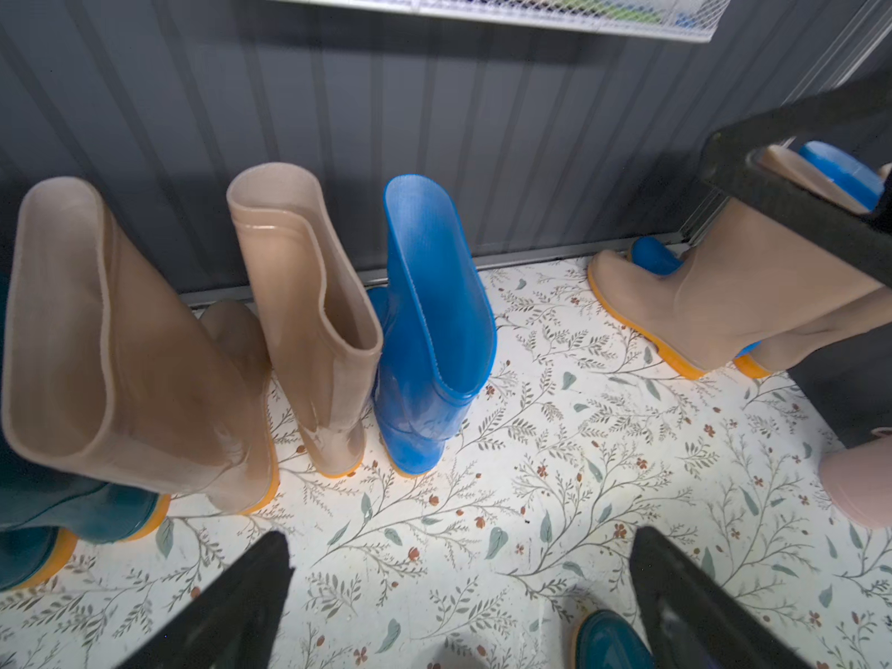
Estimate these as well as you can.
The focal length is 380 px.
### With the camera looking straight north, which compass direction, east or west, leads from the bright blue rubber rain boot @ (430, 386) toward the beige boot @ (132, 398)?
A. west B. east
A

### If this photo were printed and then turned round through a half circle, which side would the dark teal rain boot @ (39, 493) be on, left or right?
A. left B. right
B

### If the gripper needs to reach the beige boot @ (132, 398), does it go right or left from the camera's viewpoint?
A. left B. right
A

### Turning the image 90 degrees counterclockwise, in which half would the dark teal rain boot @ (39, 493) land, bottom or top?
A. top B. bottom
B

